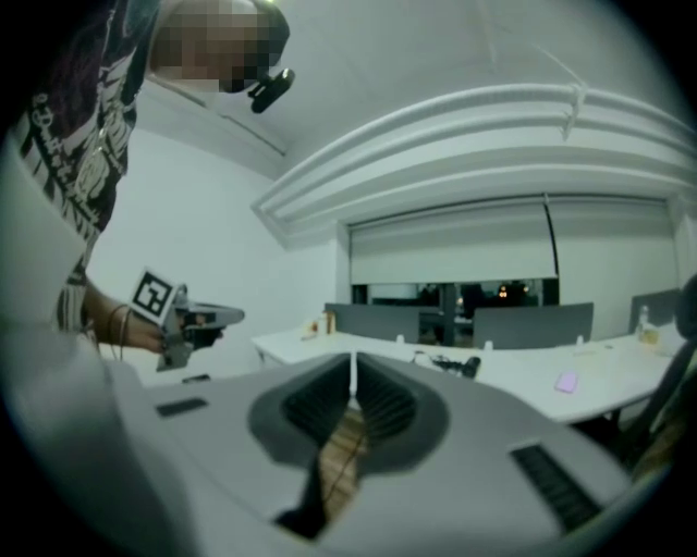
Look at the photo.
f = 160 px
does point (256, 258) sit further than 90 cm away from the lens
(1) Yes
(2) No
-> (1)
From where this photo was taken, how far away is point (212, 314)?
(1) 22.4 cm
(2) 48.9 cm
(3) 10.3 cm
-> (1)
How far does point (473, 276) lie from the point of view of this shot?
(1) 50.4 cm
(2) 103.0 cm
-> (2)
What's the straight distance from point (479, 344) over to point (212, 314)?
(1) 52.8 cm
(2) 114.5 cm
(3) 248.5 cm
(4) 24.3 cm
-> (2)
